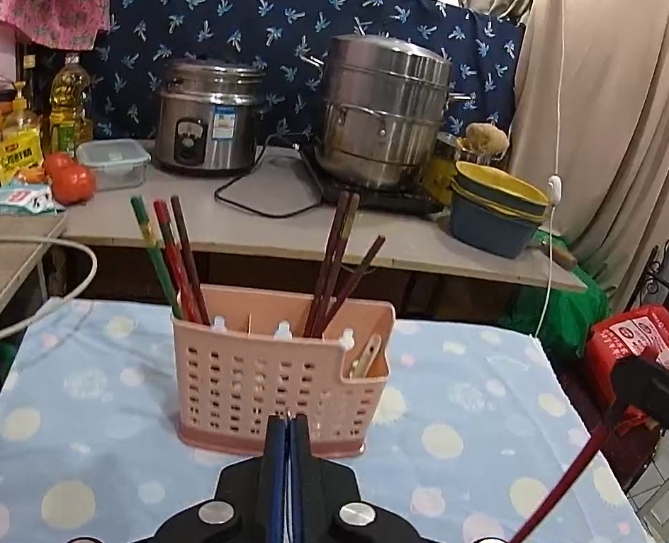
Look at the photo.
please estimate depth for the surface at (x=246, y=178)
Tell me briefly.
Estimated at 99.8 centimeters.
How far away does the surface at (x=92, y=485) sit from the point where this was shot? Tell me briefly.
31.3 centimeters.
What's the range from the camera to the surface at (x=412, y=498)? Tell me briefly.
Estimated at 37.5 centimeters.
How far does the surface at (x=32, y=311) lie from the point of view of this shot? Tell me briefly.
The camera is 63.9 centimeters from the surface at (x=32, y=311).
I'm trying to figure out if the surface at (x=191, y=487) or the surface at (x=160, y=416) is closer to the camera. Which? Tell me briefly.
The surface at (x=191, y=487) is the nearer one.
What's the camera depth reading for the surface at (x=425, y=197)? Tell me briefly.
The camera is 98.9 centimeters from the surface at (x=425, y=197).
